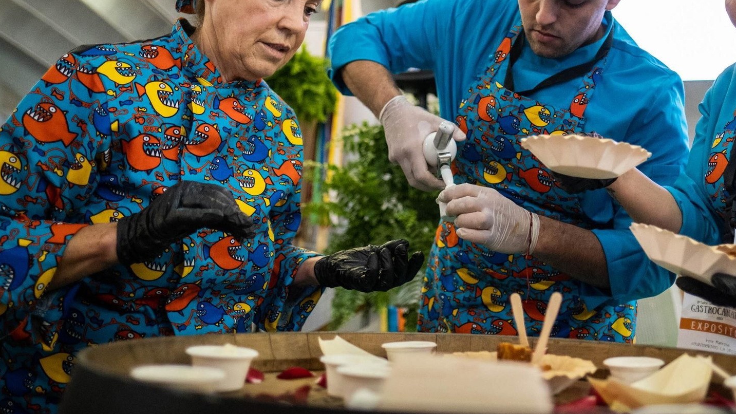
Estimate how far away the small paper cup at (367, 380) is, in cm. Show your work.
Edges: (340, 384), (390, 372)
Real size ≈ 5.6 cm
Size in the image = sqrt((390 - 340)^2 + (384 - 372)^2) = 51 px
Focal length ≈ 760 px
Distance = focal length * real size / size in the image = 760 * 5.6 / 51 = 83.5 cm
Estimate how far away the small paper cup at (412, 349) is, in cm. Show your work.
Edges: (386, 352), (435, 342)
Real size ≈ 7.4 cm
Size in the image = sqrt((435 - 386)^2 + (352 - 342)^2) = 50 px
Distance = focal length * real size / size in the image = 760 * 7.4 / 50 = 112.5 cm
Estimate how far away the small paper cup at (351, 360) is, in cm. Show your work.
Edges: (325, 373), (387, 366)
Real size ≈ 7.8 cm
Size in the image = sqrt((387 - 325)^2 + (373 - 366)^2) = 62 px
Distance = focal length * real size / size in the image = 760 * 7.8 / 62 = 95.6 cm
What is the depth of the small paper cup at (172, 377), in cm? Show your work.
Edges: (130, 371), (222, 381)
Real size ≈ 9.5 cm
Size in the image = sqrt((222 - 130)^2 + (381 - 371)^2) = 93 px
Distance = focal length * real size / size in the image = 760 * 9.5 / 93 = 77.6 cm
